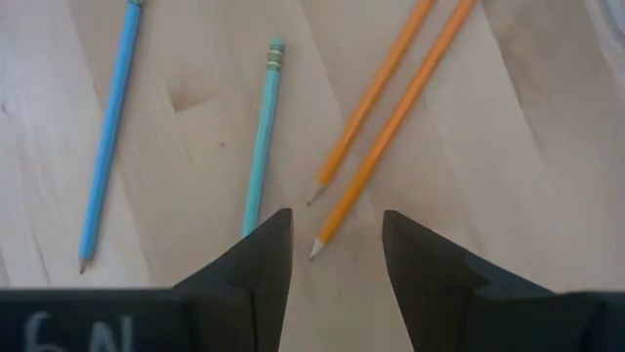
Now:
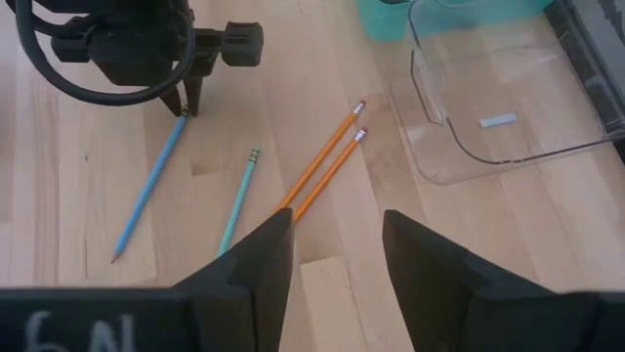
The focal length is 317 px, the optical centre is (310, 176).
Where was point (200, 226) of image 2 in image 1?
[205, 197]
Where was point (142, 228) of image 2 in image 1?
[113, 211]
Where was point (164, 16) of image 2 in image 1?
moved
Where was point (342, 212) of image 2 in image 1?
[457, 141]
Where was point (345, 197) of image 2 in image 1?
[460, 110]
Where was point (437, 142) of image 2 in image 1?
out of view
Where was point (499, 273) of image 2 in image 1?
on the gripper
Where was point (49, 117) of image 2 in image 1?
out of view
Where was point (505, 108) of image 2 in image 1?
out of view
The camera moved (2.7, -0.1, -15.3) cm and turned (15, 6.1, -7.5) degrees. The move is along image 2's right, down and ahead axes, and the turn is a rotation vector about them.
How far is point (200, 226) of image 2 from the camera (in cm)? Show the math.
In image 1: (205, 197)
Lens distortion: small
With the camera's turn undone = (205, 197) rotated by (-15, -6.1, 7.5) degrees = (152, 269)
Disparity in x = 152 - 200 = -48 px
Pixels from centre = 152 - 310 = -158 px
Depth = (focal length * move right - pixels from centre * move ahead) / disparity = (317 * 2.7 - (-158) * (-15.3)) / (-48) = (855.9 - 2417.4) / (-48) = -1561.5 / (-48) = 32.5 cm
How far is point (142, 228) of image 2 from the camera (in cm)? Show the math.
In image 1: (113, 211)
Lens distortion: small
With the camera's turn undone = (113, 211) rotated by (-15, -6.1, 7.5) degrees = (40, 273)
Disparity in x = 40 - 142 = -102 px
Pixels from centre = 40 - 310 = -270 px
Depth = (focal length * move right - pixels from centre * move ahead) / disparity = (317 * 2.7 - (-270) * (-15.3)) / (-102) = (855.9 - 4131) / (-102) = -3275.1 / (-102) = 32.1 cm
